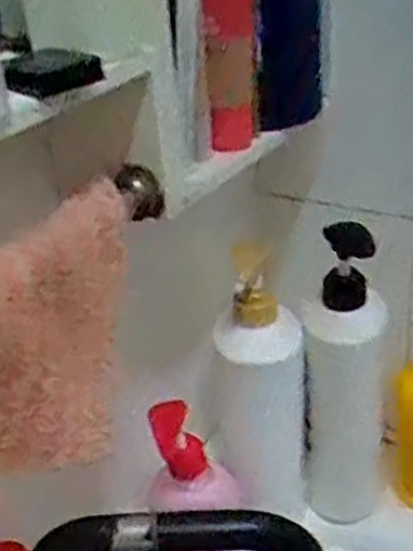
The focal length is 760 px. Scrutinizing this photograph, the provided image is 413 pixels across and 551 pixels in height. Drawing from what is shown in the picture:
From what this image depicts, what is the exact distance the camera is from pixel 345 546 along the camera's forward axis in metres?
0.692

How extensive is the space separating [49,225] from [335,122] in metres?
0.411

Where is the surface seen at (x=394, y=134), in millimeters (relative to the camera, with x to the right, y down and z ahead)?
(159, -119, 667)

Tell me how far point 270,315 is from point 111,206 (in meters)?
0.233

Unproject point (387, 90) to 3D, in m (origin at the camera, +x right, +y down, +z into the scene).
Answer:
(0.139, -0.141, 0.604)

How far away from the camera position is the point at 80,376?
0.419m

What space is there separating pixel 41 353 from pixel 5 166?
0.104 m

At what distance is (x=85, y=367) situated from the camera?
42.2 centimetres

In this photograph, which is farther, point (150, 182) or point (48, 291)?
point (150, 182)

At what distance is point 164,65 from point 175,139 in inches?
1.67

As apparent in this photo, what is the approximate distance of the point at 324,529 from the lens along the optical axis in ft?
2.284

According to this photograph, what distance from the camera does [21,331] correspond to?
1.215 feet

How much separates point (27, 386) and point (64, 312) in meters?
0.044

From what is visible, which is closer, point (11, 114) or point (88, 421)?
point (11, 114)

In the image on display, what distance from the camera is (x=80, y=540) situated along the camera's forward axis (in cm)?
42.8

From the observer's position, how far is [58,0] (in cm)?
38.2

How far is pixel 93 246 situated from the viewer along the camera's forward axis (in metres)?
0.406

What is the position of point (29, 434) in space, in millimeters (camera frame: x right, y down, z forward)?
(-93, 83, 391)

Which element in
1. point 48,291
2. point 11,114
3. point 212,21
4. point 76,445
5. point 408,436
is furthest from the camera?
point 408,436

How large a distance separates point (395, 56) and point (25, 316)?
320mm

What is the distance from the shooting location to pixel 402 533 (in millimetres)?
689

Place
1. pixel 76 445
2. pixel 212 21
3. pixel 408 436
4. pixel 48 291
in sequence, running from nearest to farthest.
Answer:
1. pixel 48 291
2. pixel 76 445
3. pixel 212 21
4. pixel 408 436

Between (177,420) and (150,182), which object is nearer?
(150,182)
